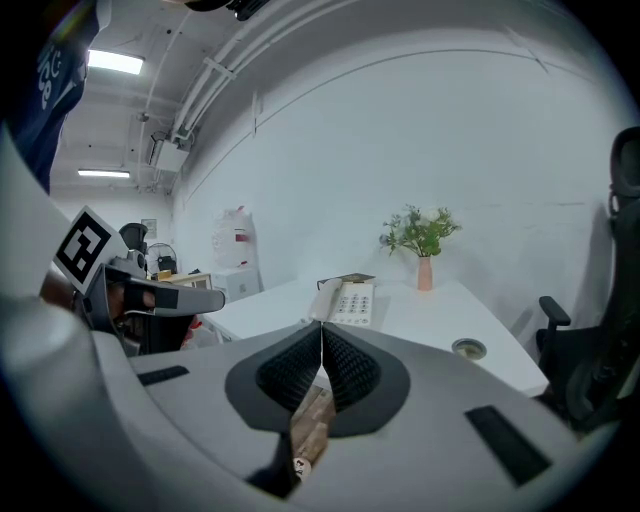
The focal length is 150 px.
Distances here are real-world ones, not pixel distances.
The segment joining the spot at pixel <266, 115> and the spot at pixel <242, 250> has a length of 131.3 centimetres.
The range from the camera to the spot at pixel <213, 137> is 182.6 centimetres.
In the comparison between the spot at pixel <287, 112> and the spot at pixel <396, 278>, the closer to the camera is the spot at pixel <396, 278>.
